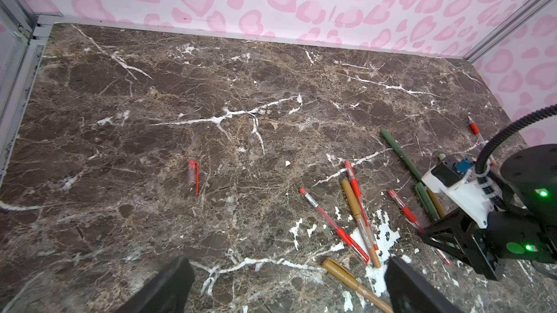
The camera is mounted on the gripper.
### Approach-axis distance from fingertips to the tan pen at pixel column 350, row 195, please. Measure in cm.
22.6cm

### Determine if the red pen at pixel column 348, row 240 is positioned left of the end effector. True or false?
false

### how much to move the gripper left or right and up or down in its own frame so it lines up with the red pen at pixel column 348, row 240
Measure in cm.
10.1cm right, 17.9cm down

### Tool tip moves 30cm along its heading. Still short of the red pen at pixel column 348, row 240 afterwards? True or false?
false

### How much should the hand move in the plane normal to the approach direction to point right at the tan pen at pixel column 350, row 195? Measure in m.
0.115m right, 0.140m down

